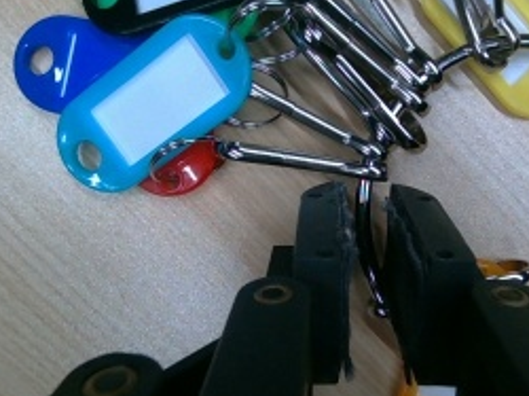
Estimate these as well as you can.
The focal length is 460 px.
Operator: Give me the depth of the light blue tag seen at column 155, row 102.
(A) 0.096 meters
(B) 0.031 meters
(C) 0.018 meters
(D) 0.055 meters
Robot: (A)
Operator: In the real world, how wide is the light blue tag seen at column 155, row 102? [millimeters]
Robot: 20 millimeters
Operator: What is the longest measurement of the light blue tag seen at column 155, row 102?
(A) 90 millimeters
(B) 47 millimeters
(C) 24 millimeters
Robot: (B)
